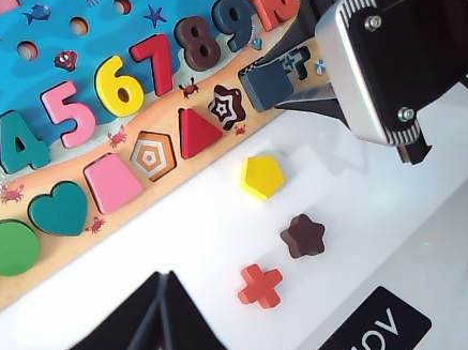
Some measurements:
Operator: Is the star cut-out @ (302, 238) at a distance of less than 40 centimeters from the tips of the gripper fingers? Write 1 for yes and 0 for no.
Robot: 1
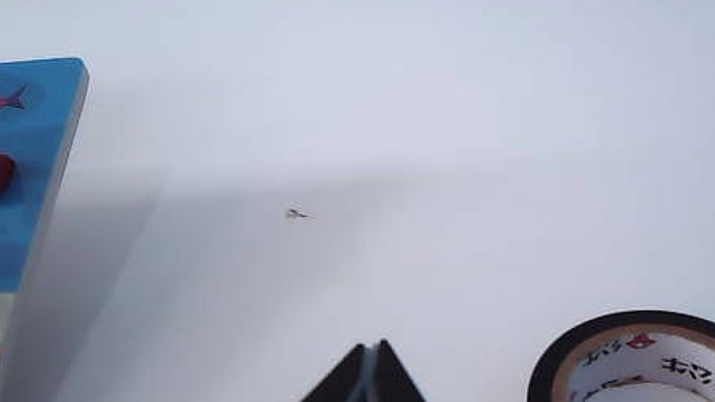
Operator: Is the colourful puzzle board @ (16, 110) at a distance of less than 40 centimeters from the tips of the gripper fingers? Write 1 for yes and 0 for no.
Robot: 1
